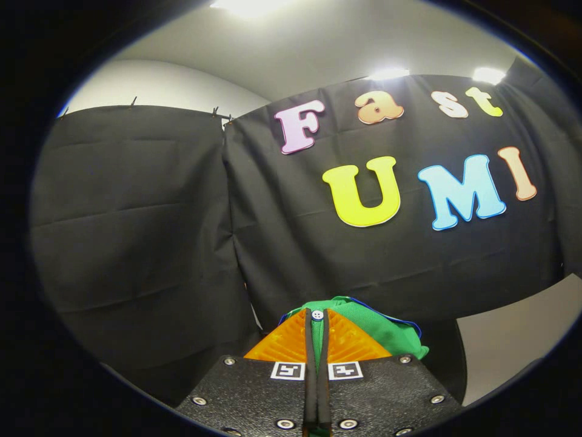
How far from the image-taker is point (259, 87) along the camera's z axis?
199.4cm

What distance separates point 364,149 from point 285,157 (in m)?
0.370

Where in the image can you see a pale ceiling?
(316,48)

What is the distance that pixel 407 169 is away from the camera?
2.347ft

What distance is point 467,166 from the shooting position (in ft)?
1.824

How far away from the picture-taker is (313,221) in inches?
32.64

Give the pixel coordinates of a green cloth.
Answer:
[379, 331]

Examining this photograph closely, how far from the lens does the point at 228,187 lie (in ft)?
3.120

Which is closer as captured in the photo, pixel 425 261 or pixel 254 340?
pixel 425 261

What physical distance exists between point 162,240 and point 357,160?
0.902 meters

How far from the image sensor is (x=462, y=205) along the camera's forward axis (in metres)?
0.579

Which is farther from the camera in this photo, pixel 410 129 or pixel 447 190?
pixel 410 129

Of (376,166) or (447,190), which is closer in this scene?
(447,190)

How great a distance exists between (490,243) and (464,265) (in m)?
0.167

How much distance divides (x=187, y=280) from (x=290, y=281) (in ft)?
1.438

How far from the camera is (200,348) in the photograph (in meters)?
0.588

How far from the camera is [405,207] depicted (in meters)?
0.713

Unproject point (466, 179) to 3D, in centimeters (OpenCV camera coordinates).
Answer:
(70.5, -19.7, 56.2)

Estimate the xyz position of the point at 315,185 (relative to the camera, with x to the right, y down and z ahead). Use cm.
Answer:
(10.5, -16.8, 86.0)
